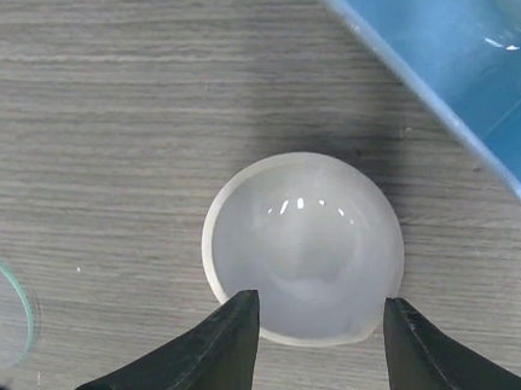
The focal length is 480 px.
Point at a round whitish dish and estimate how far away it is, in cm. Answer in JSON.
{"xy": [302, 249], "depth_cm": 16.3}
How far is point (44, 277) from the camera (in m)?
0.19
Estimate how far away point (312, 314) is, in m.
0.16
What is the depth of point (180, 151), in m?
0.17
